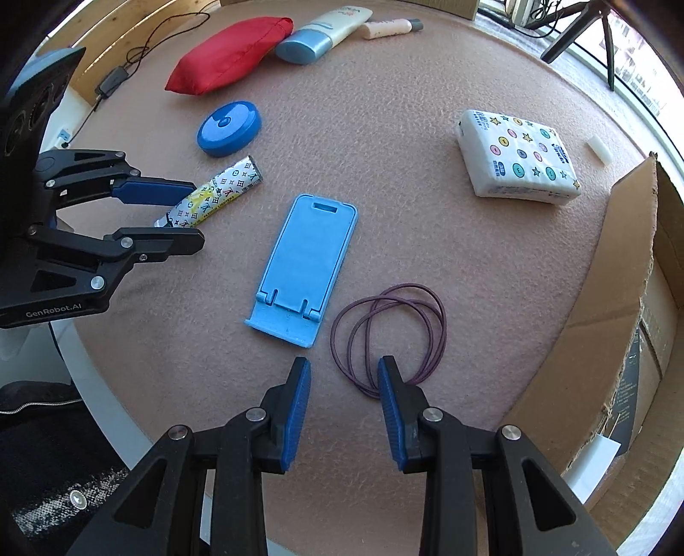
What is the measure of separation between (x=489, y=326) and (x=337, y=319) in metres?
0.080

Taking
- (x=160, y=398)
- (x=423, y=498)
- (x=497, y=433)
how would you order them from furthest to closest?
(x=160, y=398), (x=423, y=498), (x=497, y=433)

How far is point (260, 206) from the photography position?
146 millimetres

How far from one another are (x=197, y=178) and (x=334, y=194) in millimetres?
105

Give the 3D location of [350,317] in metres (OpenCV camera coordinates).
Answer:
(0.003, 0.010, 0.131)

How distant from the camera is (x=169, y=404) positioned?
0.440 ft

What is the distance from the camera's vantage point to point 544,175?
0.103 meters

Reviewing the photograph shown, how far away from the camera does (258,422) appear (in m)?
0.075

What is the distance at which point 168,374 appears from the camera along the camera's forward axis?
137 mm

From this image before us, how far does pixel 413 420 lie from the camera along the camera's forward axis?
0.076 m

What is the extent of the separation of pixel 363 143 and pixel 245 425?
162 mm

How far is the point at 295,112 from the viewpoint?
0.511 feet

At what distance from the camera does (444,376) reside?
0.400 ft

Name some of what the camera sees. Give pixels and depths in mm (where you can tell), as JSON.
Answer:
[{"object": "looped purple elastic cord", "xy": [388, 332]}, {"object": "light blue phone stand", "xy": [305, 266], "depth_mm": 133}, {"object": "white tissue pack", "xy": [517, 156], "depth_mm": 105}, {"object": "cardboard box", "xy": [619, 308]}]

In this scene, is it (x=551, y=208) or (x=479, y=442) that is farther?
(x=551, y=208)

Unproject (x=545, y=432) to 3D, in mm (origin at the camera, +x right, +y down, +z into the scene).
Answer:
(83, 55, 73)

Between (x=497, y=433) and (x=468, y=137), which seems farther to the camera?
(x=468, y=137)

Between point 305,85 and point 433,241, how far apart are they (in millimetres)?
163
